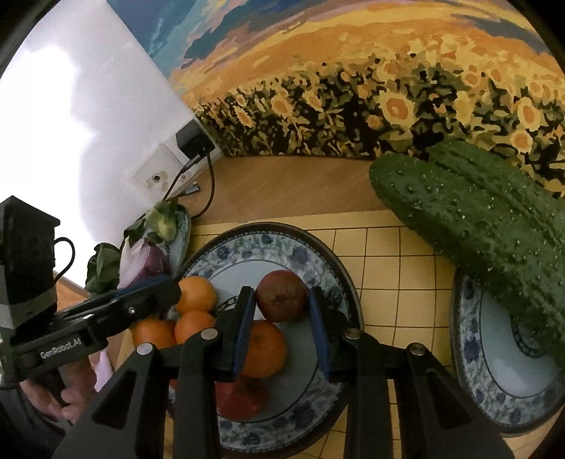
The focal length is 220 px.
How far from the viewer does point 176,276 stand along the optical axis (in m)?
0.185

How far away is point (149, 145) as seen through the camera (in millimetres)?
280

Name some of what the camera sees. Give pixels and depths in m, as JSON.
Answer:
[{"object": "red apple", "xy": [281, 300], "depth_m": 0.111}]

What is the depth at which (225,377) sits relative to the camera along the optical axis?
6.3 centimetres

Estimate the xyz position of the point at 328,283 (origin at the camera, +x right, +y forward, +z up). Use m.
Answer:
(0.027, 0.125, -0.028)

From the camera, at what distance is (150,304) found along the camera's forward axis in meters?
0.118

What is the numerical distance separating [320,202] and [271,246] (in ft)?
0.196

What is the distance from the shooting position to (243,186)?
259 mm

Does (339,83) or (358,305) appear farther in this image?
(339,83)

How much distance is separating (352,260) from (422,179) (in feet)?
0.233

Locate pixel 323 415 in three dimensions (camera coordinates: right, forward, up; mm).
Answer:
(21, 80, -90)

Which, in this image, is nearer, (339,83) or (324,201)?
(339,83)

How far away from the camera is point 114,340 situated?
9.04 inches

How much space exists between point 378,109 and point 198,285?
190 mm

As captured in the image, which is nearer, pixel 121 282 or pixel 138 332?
pixel 138 332

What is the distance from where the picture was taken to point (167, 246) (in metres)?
0.246

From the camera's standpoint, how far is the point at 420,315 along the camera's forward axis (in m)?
0.099

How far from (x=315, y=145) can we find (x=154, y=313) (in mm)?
208
